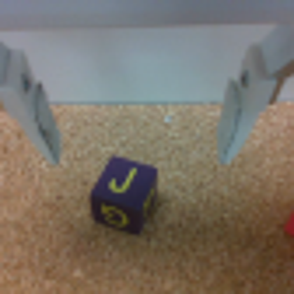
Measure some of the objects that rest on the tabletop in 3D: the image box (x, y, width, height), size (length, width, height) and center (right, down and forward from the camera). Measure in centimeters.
1. purple letter cube: [91, 158, 67, 76], [3.7, 3.6, 3.6], [-1.4, 3.5, 25.4] cm

